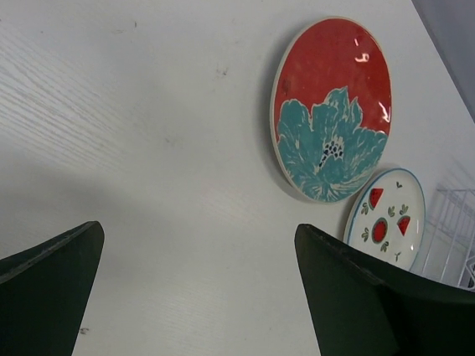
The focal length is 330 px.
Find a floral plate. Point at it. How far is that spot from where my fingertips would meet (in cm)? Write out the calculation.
Where the fingertips would meet: at (199, 229), depth ~ 14.9 cm
Floral plate: at (330, 102), depth ~ 39.6 cm
Forward = object depth - fingertip depth = 39.6 - 14.9 = 24.7 cm
Right of the fingertips ~ 15.0 cm
Down from the fingertips ~ -12.5 cm
Straight-line distance = sqrt(forward**2 + right**2 + down**2) = sqrt(24.7**2 + 15.0**2 + (-12.5)**2) = 31.5 cm
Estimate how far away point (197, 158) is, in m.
0.320
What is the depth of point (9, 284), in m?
0.081
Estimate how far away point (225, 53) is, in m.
0.319
